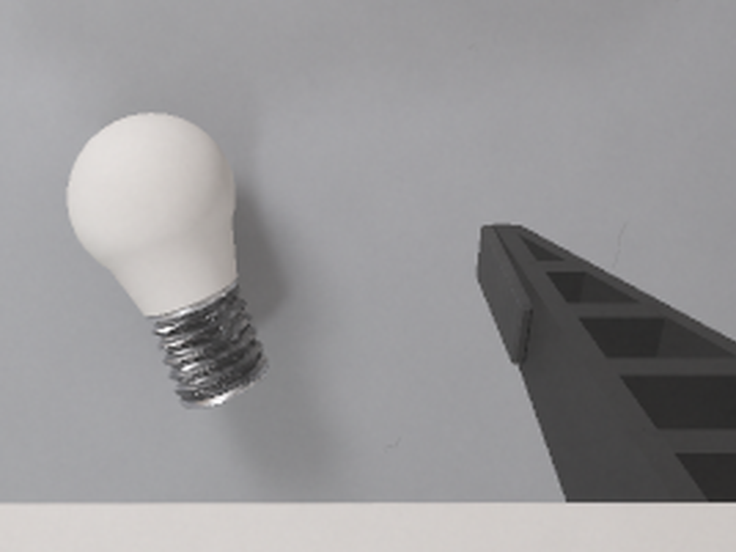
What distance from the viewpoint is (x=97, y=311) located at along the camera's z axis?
0.217 m

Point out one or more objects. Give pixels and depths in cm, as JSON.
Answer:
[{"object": "bulb", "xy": [171, 248], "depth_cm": 18.3}]

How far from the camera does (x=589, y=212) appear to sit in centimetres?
25.8

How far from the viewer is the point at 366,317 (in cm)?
24.1

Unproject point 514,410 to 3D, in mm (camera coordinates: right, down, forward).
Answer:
(45, 40, 260)

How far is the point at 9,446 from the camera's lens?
0.710 ft

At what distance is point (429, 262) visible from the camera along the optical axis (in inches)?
9.63

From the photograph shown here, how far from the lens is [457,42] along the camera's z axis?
23.7 centimetres

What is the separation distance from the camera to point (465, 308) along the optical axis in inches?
9.85

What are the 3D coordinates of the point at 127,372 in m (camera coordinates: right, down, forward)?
(-0.069, 0.027, 0.223)

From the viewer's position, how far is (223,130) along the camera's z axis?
0.220 meters
